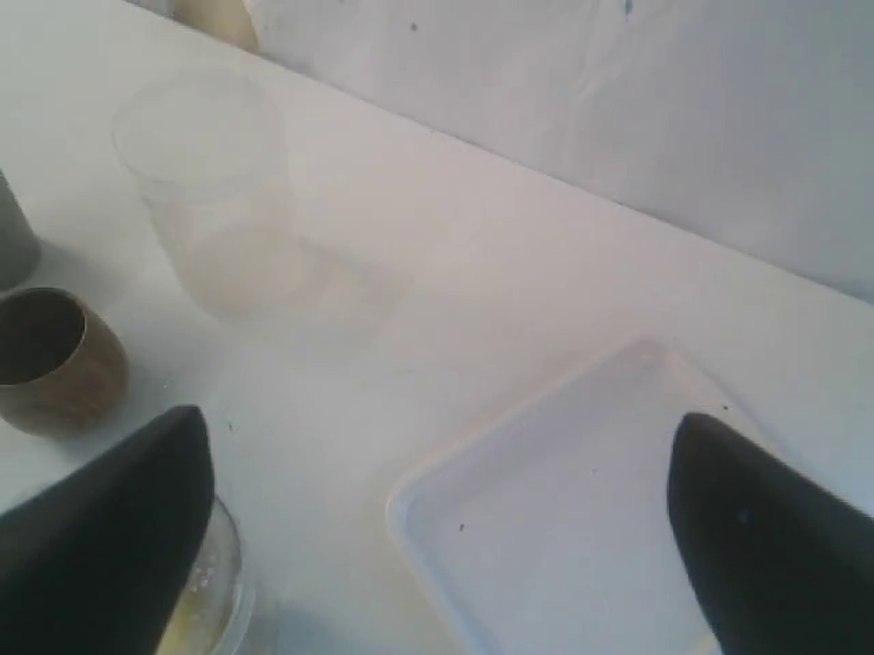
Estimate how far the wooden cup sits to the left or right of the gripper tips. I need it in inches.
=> 7.9 to the left
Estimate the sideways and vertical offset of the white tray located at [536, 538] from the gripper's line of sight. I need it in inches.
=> 2.4 to the right / 7.8 down
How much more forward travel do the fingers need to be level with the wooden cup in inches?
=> 9.2
